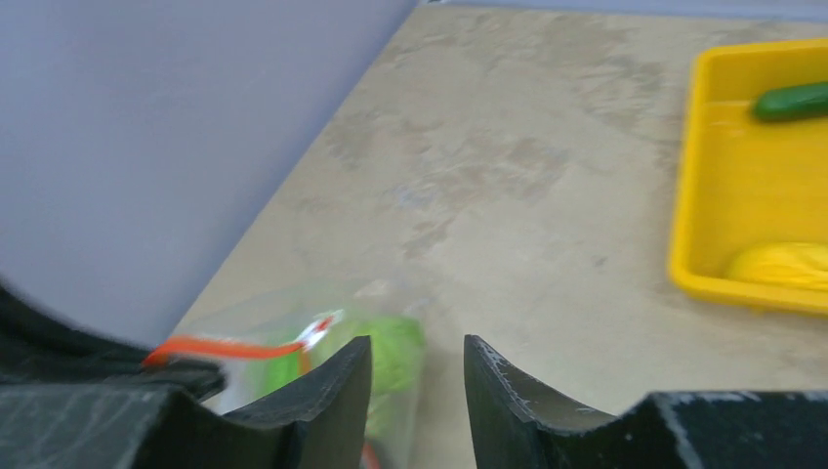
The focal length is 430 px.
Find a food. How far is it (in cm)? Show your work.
Position in the image: (792, 103)
Edge pixels: (789, 87), (793, 119)
Size in the image = sqrt((793 - 789)^2 + (119 - 87)^2) = 32 px
True size: about 2.9 cm
Distance from the camera = focal length * true size / size in the image = 430 * 2.9 / 32 = 39.0 cm
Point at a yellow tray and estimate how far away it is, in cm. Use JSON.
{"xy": [751, 200], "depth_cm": 37.7}
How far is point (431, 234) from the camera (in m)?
0.505
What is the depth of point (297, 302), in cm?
54.0
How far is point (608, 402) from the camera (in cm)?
35.3
